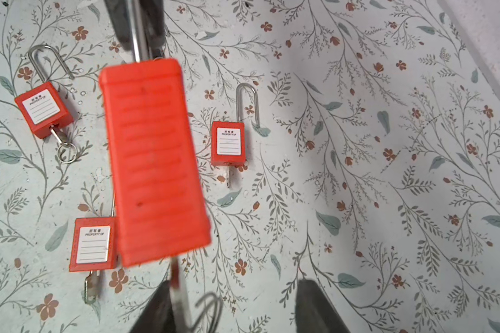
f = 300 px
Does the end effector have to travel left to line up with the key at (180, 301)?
yes
